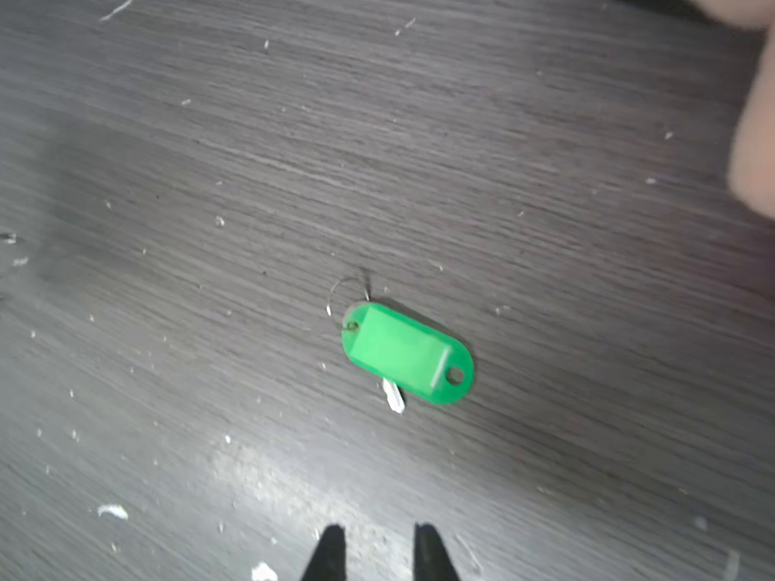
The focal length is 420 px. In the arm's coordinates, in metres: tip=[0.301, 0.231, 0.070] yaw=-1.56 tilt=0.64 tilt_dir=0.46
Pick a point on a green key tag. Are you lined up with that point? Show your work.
Green key tag: at (406, 354)
Spot straight below the gripper: (426, 473)
Offset right in the image: about -0.006 m
Offset up in the image: about 0.039 m
Image right, in the arm's axes = (cos(yaw), sin(yaw)) = (cos(-1.56), sin(-1.56)) = (0.011, -1.000)
Image up, in the arm's axes = (-sin(yaw), cos(yaw)) = (1.000, 0.011)
Move = offset right * image right + offset up * image up = -0.006 * (0.011, -1.000) + 0.039 * (1.000, 0.011) = (0.039, 0.006) m
Target = tip + move = (0.301, 0.231) + (0.039, 0.006) = (0.340, 0.237) m
Length of the move = sqrt(0.039^2 + 0.006^2) = 0.039 m
Lined up (within 0.02 m)? 0.039 >= 0.02, so no
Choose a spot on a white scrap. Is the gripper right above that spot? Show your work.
White scrap: at (393, 395)
Spot straight below the gripper: (426, 473)
Offset right in the image: about -0.012 m
Offset up in the image: about 0.025 m
Image right, in the arm's axes = (cos(yaw), sin(yaw)) = (cos(-1.56), sin(-1.56)) = (0.011, -1.000)
Image up, in the arm's axes = (-sin(yaw), cos(yaw)) = (1.000, 0.011)
Move = offset right * image right + offset up * image up = -0.012 * (0.011, -1.000) + 0.025 * (1.000, 0.011) = (0.025, 0.012) m
Target = tip + move = (0.301, 0.231) + (0.025, 0.012) = (0.326, 0.243) m
Length of the move = sqrt(0.025^2 + 0.012^2) = 0.028 m
Lined up (within 0.02 m)? 0.028 >= 0.02, so no
